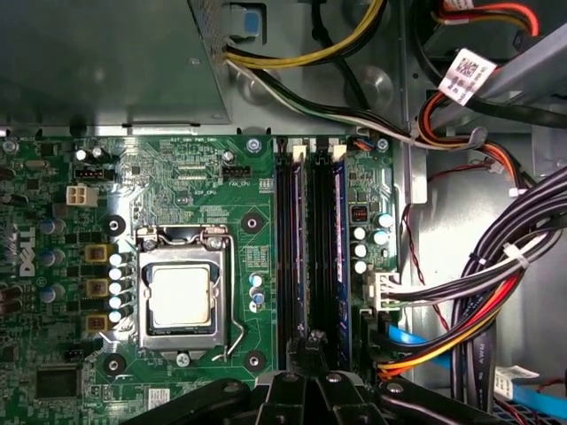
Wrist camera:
Let's figure out how wide the processor socket is. Reply in plain English.
The span of the processor socket from edge to edge is 0.032m.
I want to know how far the motherboard at [187, 177] is from the processor socket at [182, 296]. Reply in plain English.
distance from the motherboard to the processor socket is roughly 0.064m
